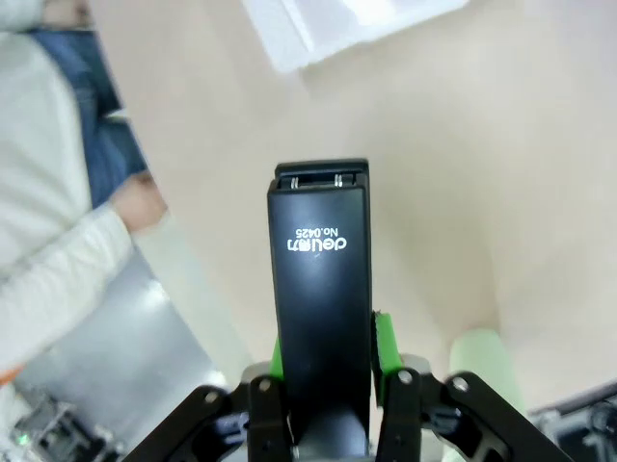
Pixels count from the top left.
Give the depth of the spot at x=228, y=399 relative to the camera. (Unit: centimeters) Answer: 10.1
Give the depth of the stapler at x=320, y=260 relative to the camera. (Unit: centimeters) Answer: 10.1
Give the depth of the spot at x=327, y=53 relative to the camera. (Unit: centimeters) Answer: 28.5
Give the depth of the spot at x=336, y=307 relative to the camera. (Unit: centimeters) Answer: 10.4
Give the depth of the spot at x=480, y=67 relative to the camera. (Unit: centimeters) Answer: 25.9
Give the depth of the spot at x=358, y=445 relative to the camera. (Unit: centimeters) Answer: 11.5
